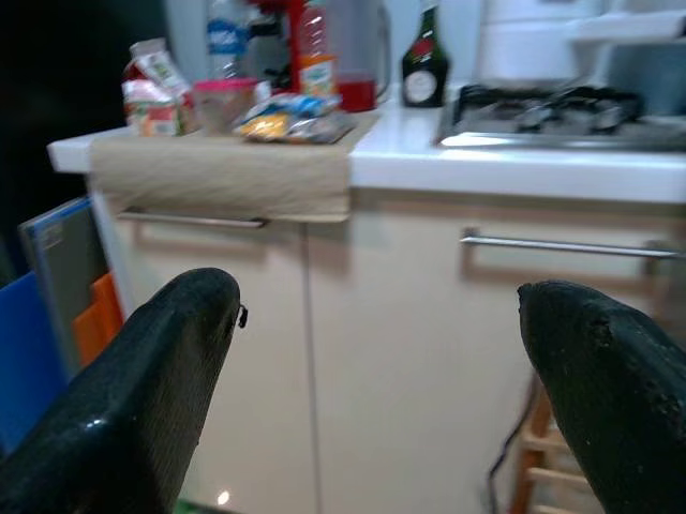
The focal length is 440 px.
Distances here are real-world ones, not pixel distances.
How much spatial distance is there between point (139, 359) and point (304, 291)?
0.504 meters

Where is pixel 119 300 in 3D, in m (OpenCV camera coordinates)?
(-0.335, 0.071, 0.649)

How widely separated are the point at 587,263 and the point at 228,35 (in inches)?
21.85

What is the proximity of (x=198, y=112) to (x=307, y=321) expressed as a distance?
0.306 meters

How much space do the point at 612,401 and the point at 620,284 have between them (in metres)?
0.468

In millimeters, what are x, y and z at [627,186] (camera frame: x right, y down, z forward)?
(276, -64, 414)

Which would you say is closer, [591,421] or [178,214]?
[591,421]

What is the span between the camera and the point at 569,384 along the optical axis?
0.081 m

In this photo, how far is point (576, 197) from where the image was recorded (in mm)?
434

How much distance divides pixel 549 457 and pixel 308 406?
0.333 meters

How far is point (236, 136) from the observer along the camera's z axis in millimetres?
546

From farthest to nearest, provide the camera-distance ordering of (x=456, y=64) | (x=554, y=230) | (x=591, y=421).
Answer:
(x=456, y=64)
(x=554, y=230)
(x=591, y=421)

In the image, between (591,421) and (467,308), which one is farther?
(467,308)

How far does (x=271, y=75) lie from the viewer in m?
0.835

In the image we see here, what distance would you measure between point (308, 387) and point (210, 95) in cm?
42.0

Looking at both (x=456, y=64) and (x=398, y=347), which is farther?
(x=456, y=64)

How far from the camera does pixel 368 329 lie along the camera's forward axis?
0.566m

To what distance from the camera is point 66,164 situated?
1.819 ft

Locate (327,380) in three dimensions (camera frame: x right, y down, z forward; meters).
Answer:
(-0.021, 0.183, 0.619)

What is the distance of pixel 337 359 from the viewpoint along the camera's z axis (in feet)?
1.965

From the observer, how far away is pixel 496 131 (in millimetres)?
500

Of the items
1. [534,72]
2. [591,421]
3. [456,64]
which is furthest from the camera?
[456,64]

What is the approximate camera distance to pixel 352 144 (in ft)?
1.622
